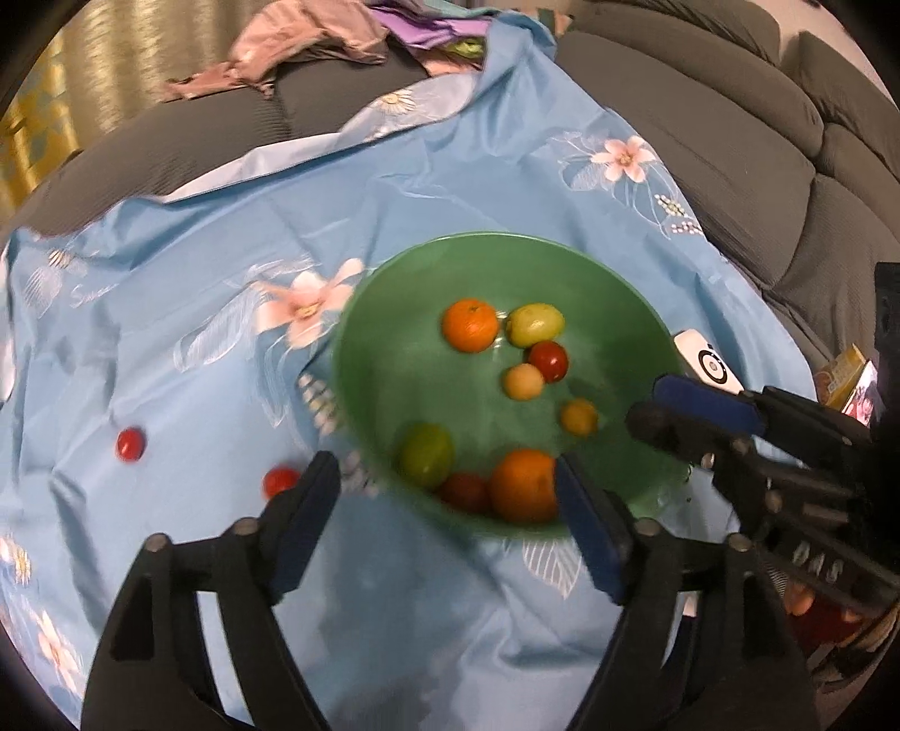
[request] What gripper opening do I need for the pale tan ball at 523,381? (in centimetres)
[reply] The pale tan ball at 523,381: about 2.9 centimetres.
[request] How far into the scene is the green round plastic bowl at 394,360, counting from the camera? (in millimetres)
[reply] 239 millimetres, roughly.
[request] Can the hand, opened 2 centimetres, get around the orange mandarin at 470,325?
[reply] no
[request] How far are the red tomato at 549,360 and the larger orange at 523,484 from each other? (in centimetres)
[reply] Approximately 9.8 centimetres.
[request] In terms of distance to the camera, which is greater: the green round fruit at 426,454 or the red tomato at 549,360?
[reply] The red tomato is deeper.
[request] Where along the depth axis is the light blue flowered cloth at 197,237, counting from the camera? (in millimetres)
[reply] Depth: 347 millimetres.
